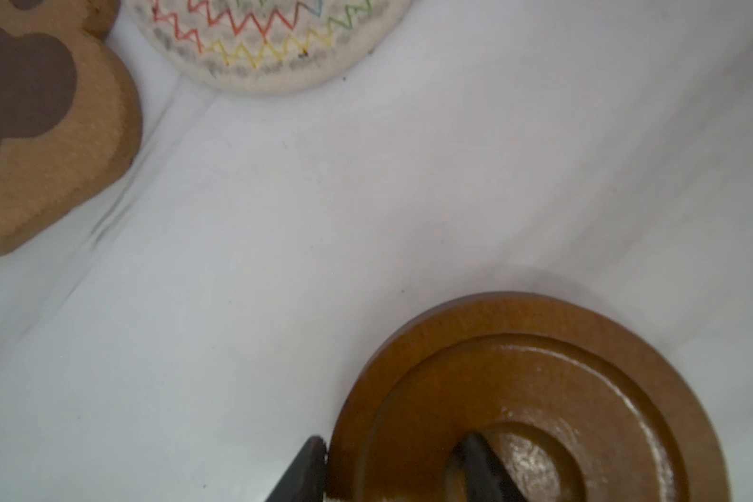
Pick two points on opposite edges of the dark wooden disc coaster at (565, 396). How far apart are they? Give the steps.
True size ~ 9.7 cm
Edge pixels: (334, 431), (714, 431)
Size in the image = 714 - 334 = 380 px
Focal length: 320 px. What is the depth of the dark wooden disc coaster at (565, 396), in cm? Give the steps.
Depth = focal length * true size / size in the image = 320 * 9.7 / 380 = 8.2 cm
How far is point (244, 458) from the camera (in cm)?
10.8
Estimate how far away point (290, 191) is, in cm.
10.3
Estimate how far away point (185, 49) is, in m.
0.100
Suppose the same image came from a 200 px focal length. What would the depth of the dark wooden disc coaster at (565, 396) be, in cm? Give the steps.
Depth = focal length * true size / size in the image = 200 * 9.7 / 380 = 5.1 cm
